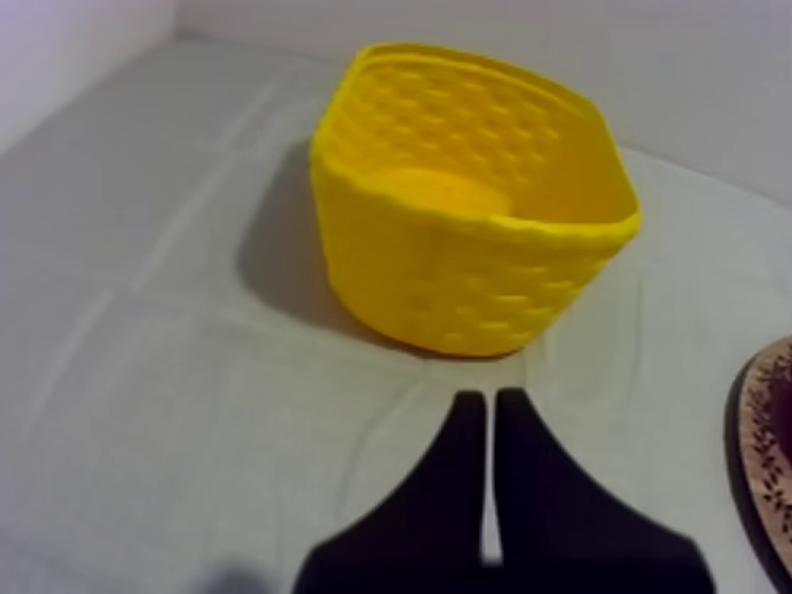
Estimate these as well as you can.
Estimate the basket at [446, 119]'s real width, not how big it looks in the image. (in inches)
Around 7.1 in, I'd say.
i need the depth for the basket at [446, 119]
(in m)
About 0.509 m from the camera.
